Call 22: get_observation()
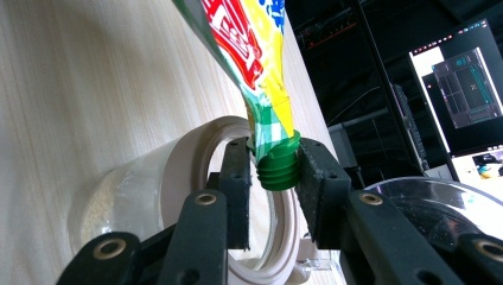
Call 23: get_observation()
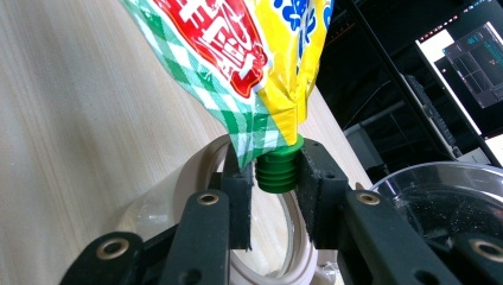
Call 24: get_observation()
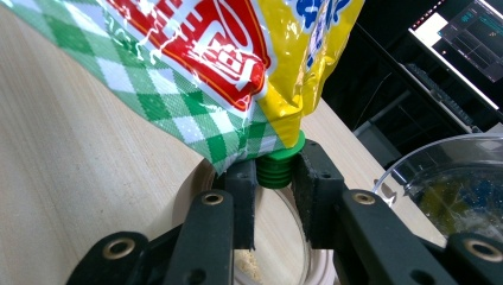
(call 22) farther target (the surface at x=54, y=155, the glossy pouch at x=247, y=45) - The surface at x=54, y=155
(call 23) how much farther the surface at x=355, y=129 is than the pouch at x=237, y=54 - 158.6 cm
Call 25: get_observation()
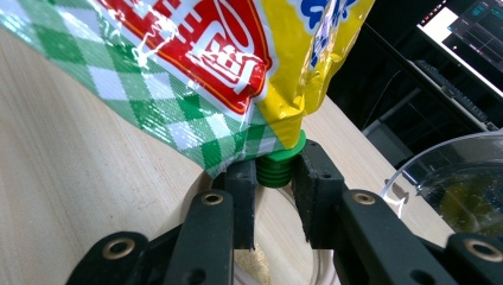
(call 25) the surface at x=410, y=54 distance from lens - 155.0 cm
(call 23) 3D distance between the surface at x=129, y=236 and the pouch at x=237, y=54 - 5.5 cm
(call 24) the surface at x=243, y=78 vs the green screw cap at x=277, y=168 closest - The surface at x=243, y=78
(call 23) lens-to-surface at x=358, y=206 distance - 6.8 cm
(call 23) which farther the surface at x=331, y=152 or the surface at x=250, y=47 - The surface at x=331, y=152
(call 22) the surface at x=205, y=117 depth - 25.1 cm
